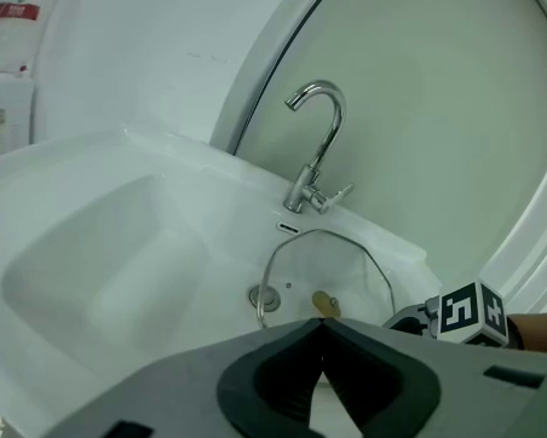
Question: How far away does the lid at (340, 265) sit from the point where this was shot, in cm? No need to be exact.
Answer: 41

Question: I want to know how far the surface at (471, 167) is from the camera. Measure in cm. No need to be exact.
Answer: 44

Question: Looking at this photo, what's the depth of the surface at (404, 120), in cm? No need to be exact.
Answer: 45

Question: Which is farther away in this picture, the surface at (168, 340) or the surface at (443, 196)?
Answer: surface at (443, 196)

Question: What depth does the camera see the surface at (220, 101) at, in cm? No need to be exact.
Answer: 40

